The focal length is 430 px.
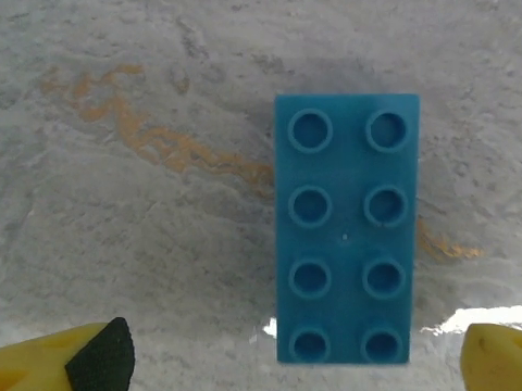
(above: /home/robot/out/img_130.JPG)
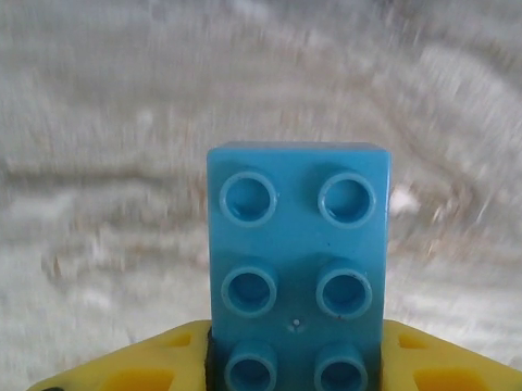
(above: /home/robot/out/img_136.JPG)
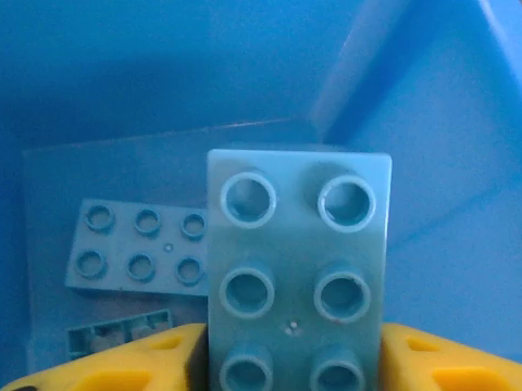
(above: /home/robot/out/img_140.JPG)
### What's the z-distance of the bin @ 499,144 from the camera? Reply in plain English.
The camera is 96 millimetres from the bin @ 499,144.

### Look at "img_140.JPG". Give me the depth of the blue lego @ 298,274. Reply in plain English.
Maybe 76 millimetres.

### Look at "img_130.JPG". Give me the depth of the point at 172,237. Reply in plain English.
Around 119 millimetres.

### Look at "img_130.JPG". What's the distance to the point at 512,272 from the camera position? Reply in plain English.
Close to 112 millimetres.

